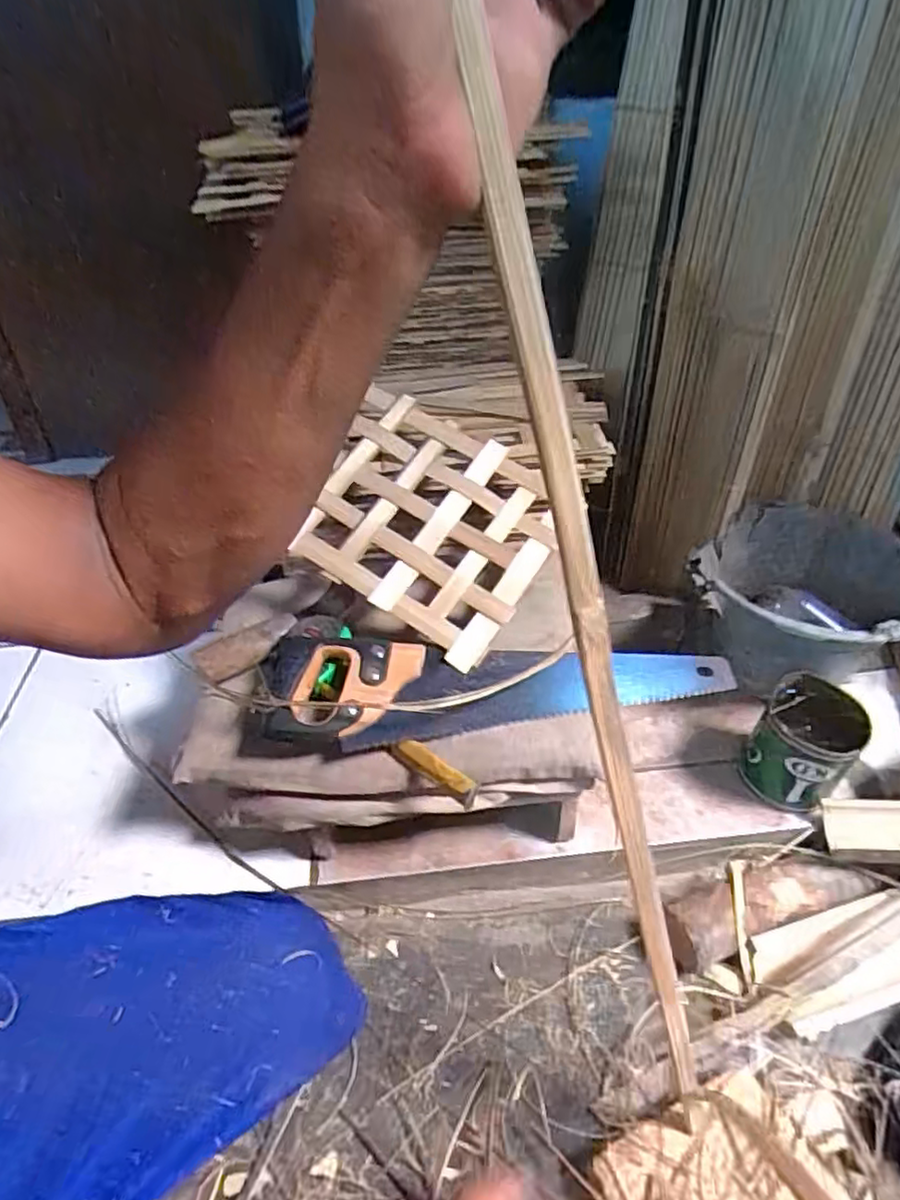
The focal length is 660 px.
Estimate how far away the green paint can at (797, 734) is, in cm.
72.5
